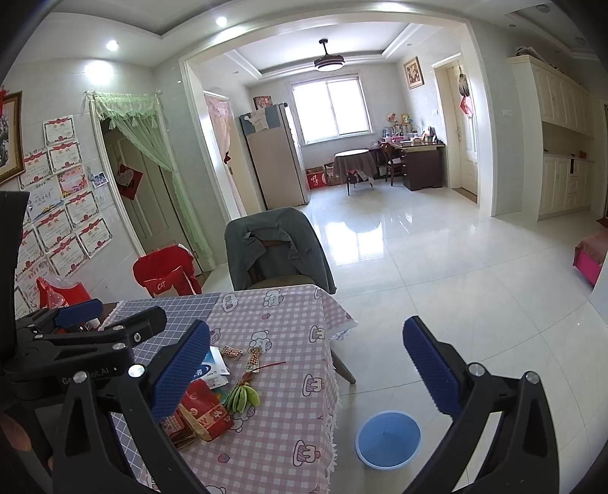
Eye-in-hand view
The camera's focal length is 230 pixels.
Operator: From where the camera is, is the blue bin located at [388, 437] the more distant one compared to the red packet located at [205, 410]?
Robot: Yes.
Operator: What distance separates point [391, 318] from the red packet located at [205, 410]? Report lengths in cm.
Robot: About 132.8 cm, straight-line.
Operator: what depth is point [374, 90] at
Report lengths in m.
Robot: Its depth is about 3.878 m.
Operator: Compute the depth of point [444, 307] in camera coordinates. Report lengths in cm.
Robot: Close to 135.7 cm.
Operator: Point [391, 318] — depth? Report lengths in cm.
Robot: It's about 142.9 cm away.
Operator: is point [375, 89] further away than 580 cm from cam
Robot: No.
